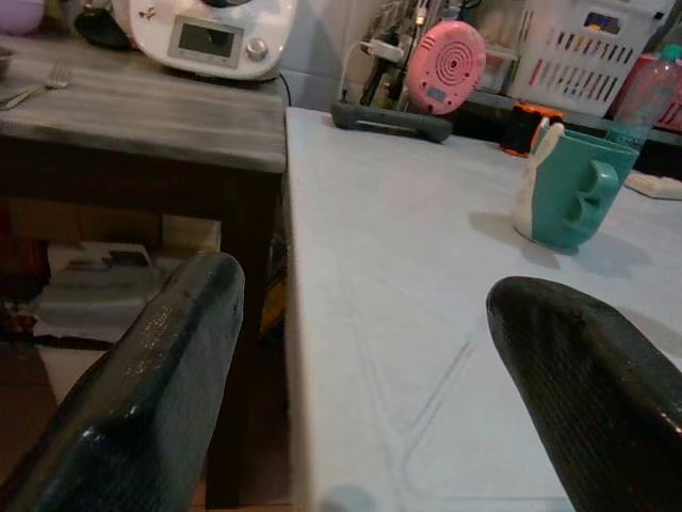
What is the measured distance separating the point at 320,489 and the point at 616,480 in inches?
3.94

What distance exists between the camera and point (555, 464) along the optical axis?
0.078 m

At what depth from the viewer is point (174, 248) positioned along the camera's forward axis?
1.029 m

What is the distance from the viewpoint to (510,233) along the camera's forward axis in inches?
15.37

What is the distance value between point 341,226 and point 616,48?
74.9 centimetres

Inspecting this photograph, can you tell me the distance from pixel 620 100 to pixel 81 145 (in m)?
0.920

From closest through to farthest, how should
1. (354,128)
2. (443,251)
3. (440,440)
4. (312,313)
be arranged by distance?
(440,440), (312,313), (443,251), (354,128)

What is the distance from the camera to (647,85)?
0.780 meters

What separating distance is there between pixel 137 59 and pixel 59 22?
0.229 metres

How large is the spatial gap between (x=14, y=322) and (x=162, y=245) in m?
0.427

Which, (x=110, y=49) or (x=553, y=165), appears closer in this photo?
(x=553, y=165)

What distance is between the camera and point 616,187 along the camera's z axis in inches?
12.66

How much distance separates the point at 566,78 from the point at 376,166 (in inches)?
20.57

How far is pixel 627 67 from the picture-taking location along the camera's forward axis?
0.796 meters

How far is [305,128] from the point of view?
618mm

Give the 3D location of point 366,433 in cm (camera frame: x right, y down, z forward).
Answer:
(0.8, 6.7, 16.1)

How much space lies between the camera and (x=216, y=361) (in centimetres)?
8.1

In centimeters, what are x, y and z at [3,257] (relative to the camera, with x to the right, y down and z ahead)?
(-77.7, 0.9, 97.7)

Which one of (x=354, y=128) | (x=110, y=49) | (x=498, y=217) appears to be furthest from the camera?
(x=110, y=49)

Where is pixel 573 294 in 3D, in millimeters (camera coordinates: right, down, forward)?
(43, 8, 81)

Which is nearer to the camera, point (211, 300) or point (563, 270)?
point (211, 300)

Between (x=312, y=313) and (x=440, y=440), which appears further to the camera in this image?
(x=312, y=313)

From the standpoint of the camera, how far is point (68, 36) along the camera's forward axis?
0.899 meters
